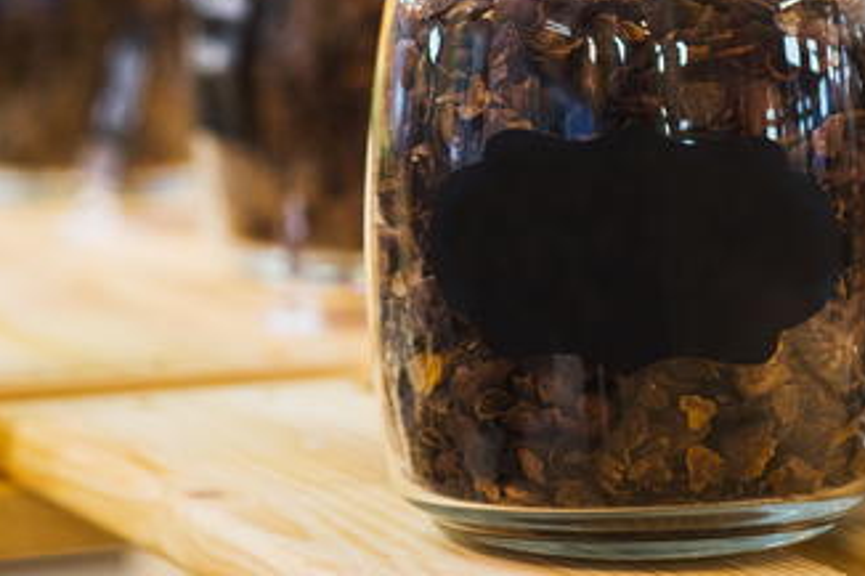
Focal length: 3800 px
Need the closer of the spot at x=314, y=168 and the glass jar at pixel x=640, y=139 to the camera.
Pretty sure it's the glass jar at pixel x=640, y=139.
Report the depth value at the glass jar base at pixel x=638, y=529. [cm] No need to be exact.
Its depth is about 79 cm.
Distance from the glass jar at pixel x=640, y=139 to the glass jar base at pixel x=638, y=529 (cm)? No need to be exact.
The distance is about 8 cm.
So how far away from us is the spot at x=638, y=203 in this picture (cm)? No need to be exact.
Looks like 78 cm.
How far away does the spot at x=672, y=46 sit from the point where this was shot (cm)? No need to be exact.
Around 78 cm.
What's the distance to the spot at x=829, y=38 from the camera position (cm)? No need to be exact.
It's about 80 cm away.
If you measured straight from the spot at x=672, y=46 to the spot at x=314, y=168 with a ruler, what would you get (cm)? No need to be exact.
About 39 cm apart.
